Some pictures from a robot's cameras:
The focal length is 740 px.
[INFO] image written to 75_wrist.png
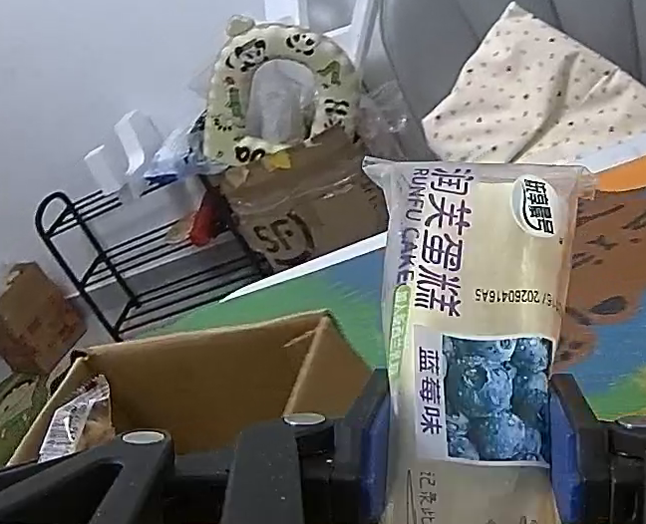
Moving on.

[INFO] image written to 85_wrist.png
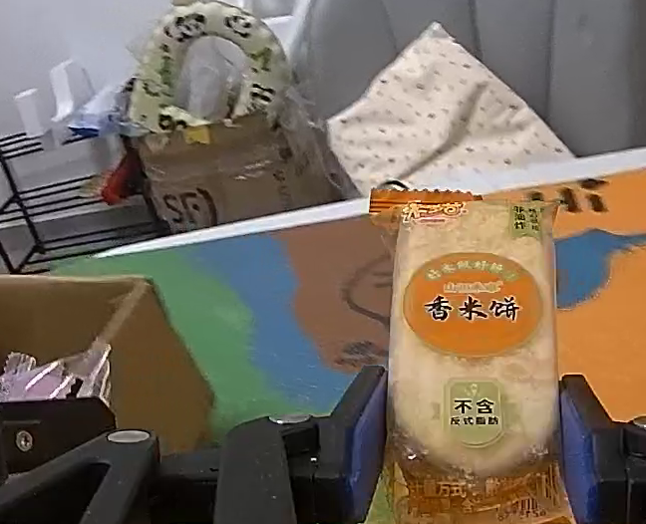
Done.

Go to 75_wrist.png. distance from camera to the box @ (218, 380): 0.4 meters
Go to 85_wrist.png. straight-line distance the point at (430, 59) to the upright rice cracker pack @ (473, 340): 0.9 meters
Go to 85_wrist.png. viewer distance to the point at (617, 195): 0.5 meters
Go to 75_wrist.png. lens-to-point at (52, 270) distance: 2.6 meters
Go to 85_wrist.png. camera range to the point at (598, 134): 1.0 meters
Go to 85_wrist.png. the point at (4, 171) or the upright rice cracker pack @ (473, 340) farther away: the point at (4, 171)
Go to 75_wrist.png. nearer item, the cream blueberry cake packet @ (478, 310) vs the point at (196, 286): the cream blueberry cake packet @ (478, 310)
